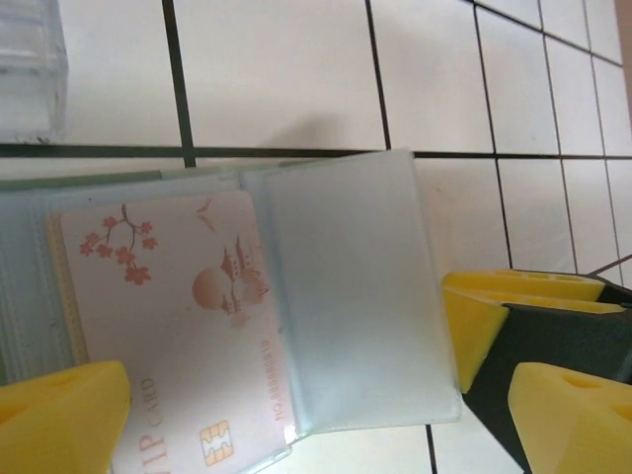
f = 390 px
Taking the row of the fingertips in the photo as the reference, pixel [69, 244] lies above it.
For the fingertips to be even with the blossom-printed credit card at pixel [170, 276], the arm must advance 32 millimetres.
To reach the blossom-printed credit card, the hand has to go left.
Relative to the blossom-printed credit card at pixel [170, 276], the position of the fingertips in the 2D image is lower.
